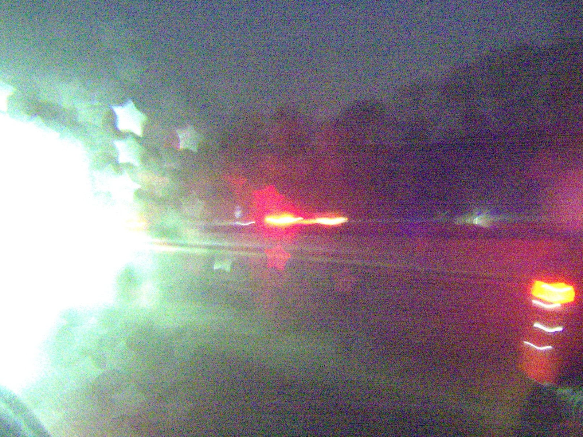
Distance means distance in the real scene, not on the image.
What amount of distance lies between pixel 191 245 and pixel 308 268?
938 cm

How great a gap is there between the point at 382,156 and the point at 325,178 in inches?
442

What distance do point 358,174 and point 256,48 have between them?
5835 centimetres

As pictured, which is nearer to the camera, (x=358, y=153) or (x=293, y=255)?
(x=293, y=255)

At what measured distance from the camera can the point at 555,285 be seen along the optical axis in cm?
238

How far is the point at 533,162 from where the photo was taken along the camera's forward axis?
116ft

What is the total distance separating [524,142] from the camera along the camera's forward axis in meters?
45.7

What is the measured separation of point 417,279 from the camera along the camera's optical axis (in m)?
9.55

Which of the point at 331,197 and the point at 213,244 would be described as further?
the point at 331,197

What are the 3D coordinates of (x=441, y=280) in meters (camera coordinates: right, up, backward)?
(4.09, -1.65, -9.89)

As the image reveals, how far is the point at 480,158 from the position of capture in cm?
4174

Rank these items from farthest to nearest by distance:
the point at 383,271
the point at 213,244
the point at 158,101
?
the point at 213,244 → the point at 383,271 → the point at 158,101

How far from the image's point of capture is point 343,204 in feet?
155

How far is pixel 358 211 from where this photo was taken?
150 ft

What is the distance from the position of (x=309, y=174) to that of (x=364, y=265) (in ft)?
156

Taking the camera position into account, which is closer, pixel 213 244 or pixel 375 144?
pixel 213 244

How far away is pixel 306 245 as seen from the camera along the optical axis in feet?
44.8

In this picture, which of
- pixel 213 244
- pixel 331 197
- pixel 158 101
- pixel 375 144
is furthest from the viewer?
pixel 375 144

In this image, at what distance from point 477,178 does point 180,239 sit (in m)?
30.8

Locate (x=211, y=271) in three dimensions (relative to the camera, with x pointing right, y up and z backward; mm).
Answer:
(-2425, -1562, -11063)

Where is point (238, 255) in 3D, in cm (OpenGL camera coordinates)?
(-236, -157, -1606)

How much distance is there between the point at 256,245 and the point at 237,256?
1.00 meters

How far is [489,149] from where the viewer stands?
159 feet
